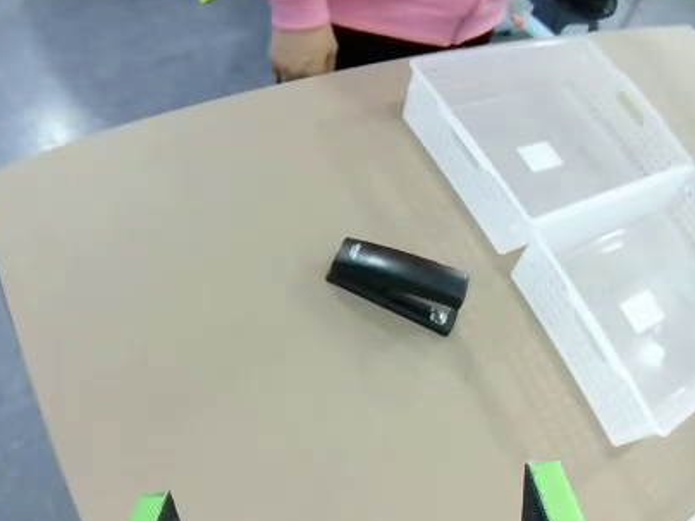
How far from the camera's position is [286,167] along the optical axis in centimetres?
60.6

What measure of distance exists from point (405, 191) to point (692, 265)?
36.4 centimetres

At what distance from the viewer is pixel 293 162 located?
2.007ft

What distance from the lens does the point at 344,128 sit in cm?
65.2

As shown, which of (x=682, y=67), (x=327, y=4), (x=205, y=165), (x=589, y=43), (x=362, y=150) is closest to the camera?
(x=205, y=165)

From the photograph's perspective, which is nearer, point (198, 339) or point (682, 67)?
point (198, 339)

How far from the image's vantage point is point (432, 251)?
592 millimetres

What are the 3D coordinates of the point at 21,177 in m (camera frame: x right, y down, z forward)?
(-0.309, -0.085, 0.540)

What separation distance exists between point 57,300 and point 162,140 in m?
0.198

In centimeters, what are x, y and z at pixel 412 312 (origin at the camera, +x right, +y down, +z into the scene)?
(5.6, 4.4, 53.8)

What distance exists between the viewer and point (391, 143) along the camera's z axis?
2.147ft

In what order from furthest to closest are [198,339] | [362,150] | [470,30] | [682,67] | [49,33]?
[49,33]
[682,67]
[470,30]
[362,150]
[198,339]

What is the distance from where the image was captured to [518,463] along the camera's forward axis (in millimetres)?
498

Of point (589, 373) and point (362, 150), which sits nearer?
point (589, 373)

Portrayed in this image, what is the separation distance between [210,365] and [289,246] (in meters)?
0.134

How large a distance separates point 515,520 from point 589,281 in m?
0.264

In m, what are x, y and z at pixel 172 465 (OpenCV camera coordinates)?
(-0.130, 0.153, 0.438)

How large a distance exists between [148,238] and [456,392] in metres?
0.301

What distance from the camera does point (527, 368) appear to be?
54.9 cm

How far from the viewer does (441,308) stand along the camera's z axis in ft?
1.774

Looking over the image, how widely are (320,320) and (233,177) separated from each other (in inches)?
6.56

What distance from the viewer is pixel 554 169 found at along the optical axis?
27.26 inches

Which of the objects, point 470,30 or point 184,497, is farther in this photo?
point 470,30
